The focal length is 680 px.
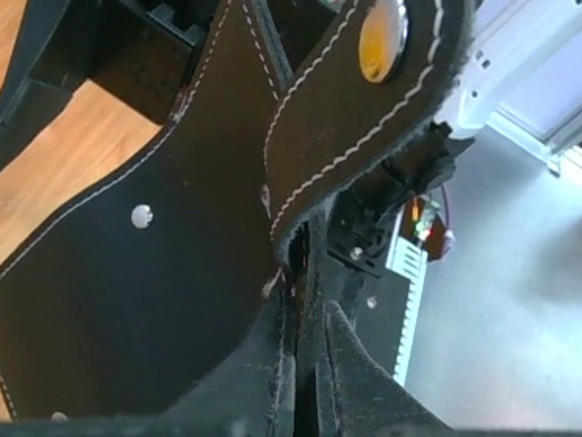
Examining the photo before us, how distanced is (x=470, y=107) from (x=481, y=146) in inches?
13.19

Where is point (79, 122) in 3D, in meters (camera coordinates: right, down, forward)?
(-0.190, -0.086, 0.611)

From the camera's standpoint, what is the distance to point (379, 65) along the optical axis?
0.094 meters

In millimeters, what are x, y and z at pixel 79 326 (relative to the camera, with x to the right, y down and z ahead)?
(-58, 30, 188)

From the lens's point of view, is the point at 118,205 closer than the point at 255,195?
No

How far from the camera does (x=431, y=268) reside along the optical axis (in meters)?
0.718

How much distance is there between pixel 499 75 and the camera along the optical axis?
1.802 ft

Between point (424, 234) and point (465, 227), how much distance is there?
6.9 cm

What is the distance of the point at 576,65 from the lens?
2.887 feet

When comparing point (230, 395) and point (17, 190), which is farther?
point (17, 190)

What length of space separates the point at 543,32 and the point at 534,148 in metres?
0.456

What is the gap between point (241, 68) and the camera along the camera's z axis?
6.27 inches

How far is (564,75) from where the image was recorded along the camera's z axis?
897mm

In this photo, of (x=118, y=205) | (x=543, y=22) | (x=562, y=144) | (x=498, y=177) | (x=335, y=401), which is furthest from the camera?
(x=562, y=144)

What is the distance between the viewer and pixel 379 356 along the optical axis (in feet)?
2.026

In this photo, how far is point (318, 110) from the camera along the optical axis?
11.3 centimetres

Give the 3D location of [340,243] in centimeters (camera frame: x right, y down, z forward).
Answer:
(4.9, 2.5, 66.8)

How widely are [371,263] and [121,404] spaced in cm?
51.3

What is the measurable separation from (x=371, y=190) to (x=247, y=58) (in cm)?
53.2

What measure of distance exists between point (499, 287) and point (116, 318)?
2.101 ft

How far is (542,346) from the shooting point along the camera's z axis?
73.3 cm

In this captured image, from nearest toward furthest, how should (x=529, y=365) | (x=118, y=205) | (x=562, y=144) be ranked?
(x=118, y=205), (x=529, y=365), (x=562, y=144)

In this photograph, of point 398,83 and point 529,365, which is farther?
point 529,365
